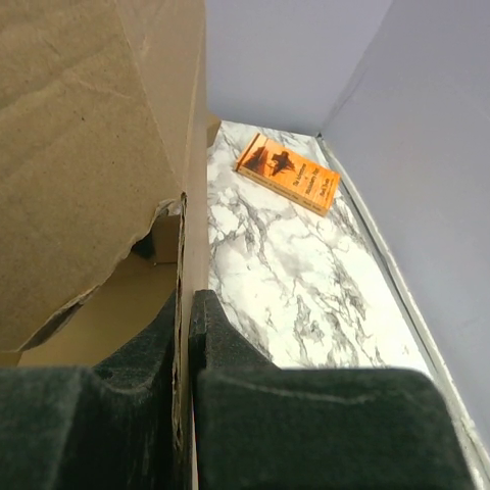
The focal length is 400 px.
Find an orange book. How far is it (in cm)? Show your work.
Position in the image: (309, 184)
Endpoints: (244, 150), (333, 196)
Apparent size = √((333 − 244)² + (196 − 150)²) = 100 px
Real size ≈ 17.3 cm
Distance = focal length × real size ÷ apparent size = 400 × 17.3 ÷ 100 = 69.2 cm
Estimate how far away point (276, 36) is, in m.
0.717
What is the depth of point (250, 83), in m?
0.779
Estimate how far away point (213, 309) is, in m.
0.119
